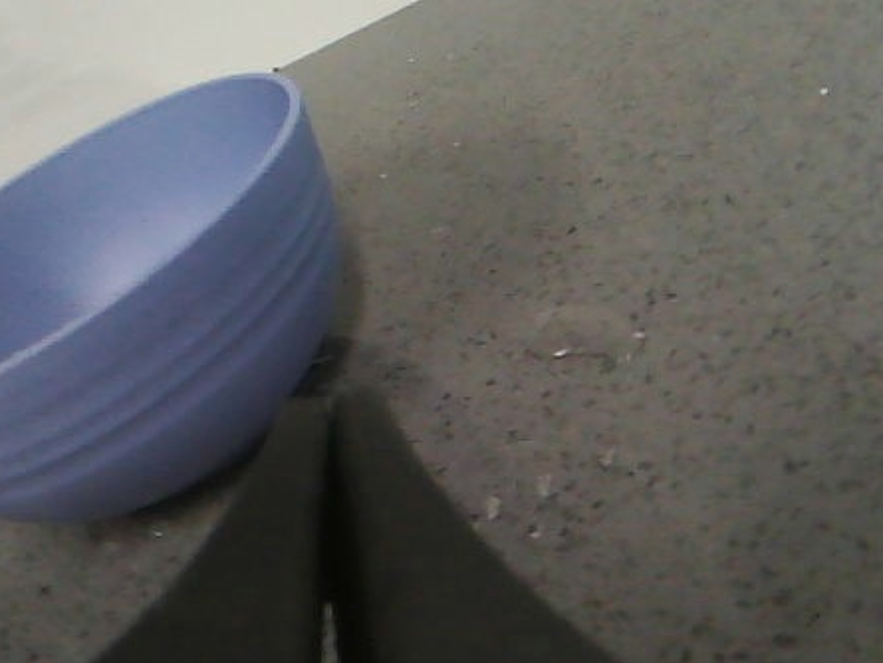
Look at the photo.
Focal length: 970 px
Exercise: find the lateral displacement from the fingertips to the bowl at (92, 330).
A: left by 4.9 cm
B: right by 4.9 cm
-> A
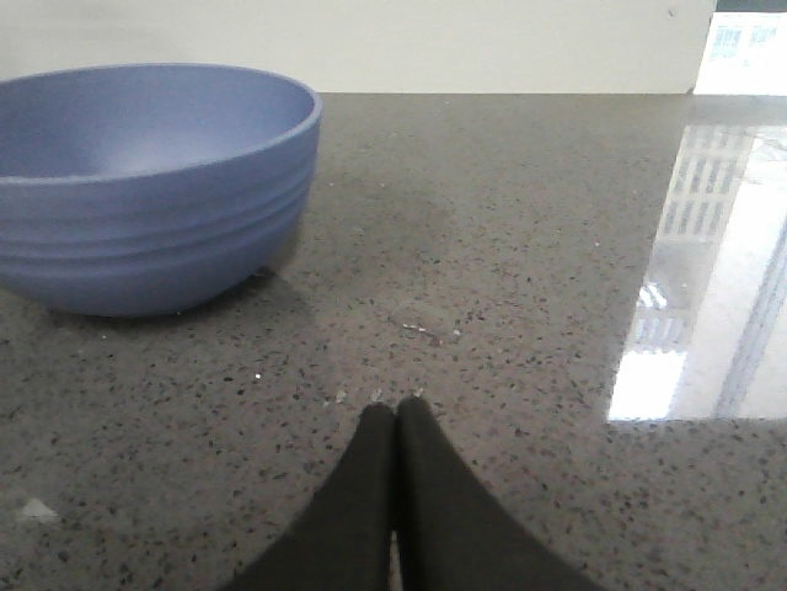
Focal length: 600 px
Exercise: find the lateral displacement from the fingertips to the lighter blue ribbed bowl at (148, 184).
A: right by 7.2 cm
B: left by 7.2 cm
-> B
